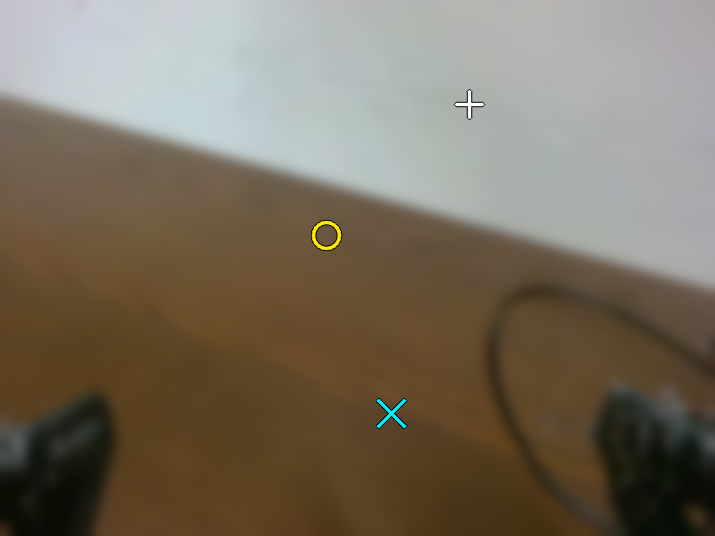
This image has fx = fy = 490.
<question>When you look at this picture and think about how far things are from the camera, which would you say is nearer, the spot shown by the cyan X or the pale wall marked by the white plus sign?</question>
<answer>The spot shown by the cyan X</answer>
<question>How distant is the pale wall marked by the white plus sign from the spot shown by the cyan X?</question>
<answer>36.9 cm</answer>
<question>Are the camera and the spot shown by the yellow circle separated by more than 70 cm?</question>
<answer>No</answer>
